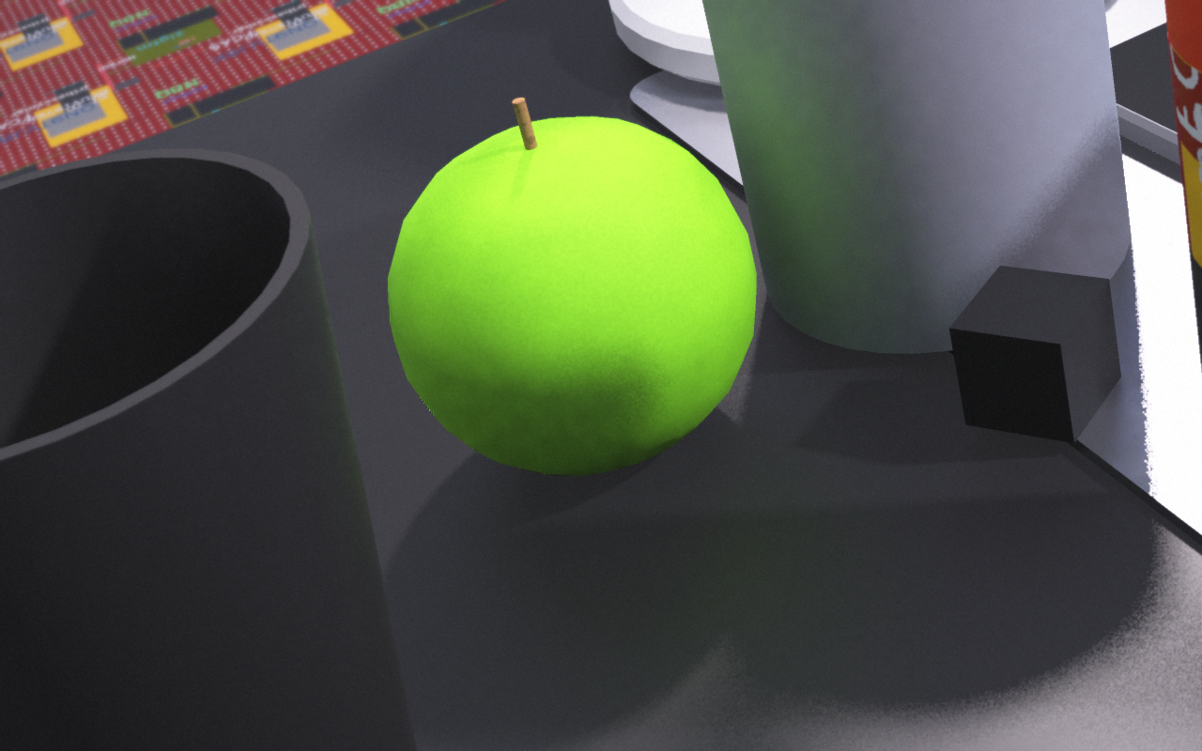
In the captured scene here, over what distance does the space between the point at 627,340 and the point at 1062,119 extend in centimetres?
10.0

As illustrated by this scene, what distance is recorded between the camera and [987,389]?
1.386ft

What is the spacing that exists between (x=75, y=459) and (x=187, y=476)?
0.056ft

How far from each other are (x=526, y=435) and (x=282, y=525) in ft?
0.35

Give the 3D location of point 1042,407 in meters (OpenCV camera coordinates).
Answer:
(0.084, 0.006, 0.417)

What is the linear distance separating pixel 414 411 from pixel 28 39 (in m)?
2.69

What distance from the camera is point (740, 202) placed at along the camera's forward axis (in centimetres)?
53.4

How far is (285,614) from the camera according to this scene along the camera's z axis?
1.071 feet

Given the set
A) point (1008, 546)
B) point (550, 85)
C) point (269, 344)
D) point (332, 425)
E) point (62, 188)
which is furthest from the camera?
point (550, 85)

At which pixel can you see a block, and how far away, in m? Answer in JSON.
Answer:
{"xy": [1036, 353], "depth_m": 0.411}

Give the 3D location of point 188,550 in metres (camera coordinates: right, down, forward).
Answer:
(-0.058, 0.025, 0.309)

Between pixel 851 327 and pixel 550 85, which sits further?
pixel 550 85

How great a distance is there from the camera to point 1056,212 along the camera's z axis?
0.44m

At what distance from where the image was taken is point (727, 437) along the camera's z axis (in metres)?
0.45

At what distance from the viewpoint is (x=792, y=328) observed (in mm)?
481

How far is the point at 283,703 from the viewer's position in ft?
1.09

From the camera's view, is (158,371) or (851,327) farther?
(851,327)

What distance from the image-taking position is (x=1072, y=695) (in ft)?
1.20
